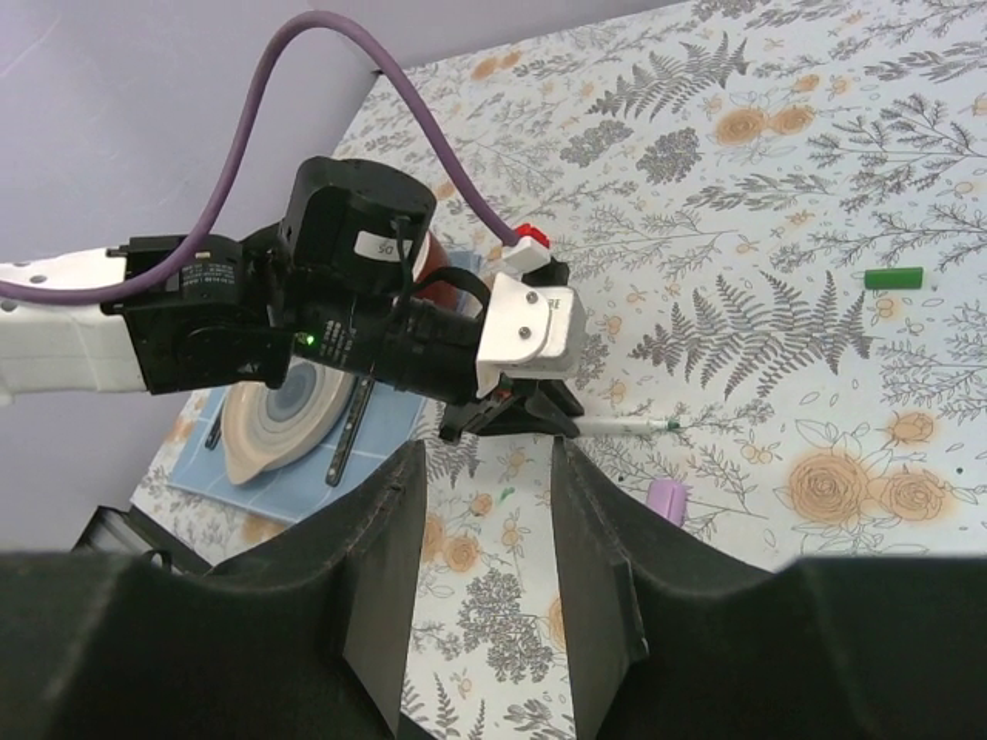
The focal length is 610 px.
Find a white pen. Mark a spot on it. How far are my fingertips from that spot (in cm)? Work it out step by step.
Where the fingertips would meet: pixel (488, 454), depth ≈ 14.9 cm
White pen: pixel (591, 424), depth ≈ 44.0 cm
Ahead = object depth − fingertip depth = 44.0 − 14.9 = 29.1 cm
Right of the fingertips ≈ 7.2 cm
Down from the fingertips ≈ 1.6 cm
Straight-line distance = √(ahead² + right² + down²) = √(29.1² + 7.2² + 1.6²) = 30.0 cm
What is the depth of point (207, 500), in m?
0.658
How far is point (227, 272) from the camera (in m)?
0.314
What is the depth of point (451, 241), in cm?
63.8
